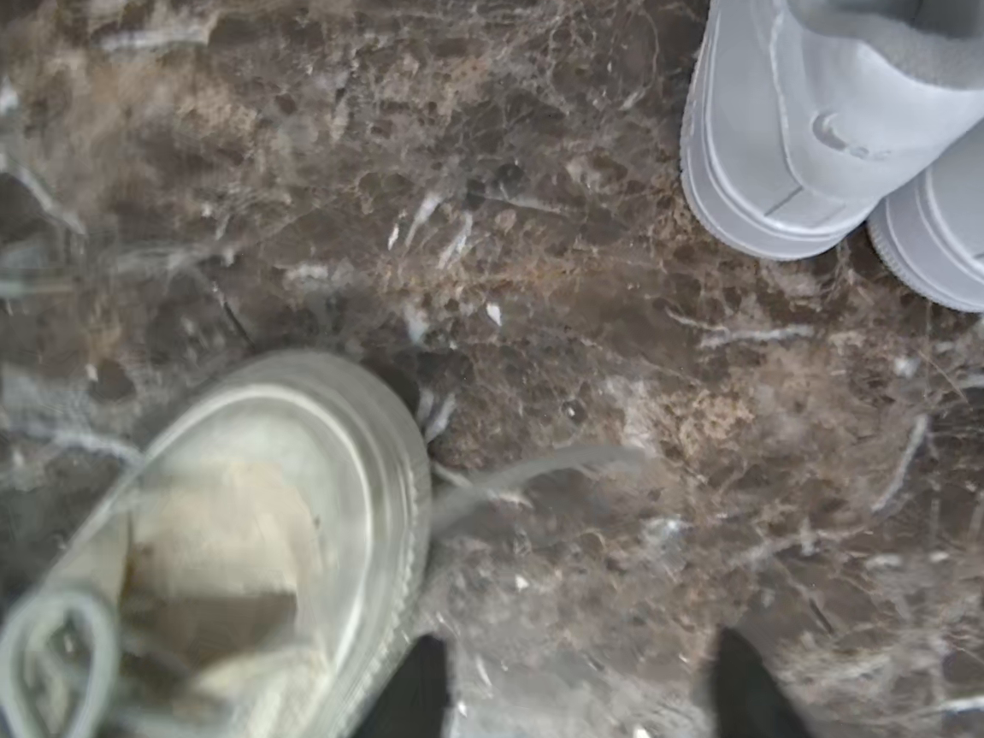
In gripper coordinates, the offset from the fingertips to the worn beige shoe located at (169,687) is 11.3 cm to the left, 6.5 cm down and 3.7 cm forward.
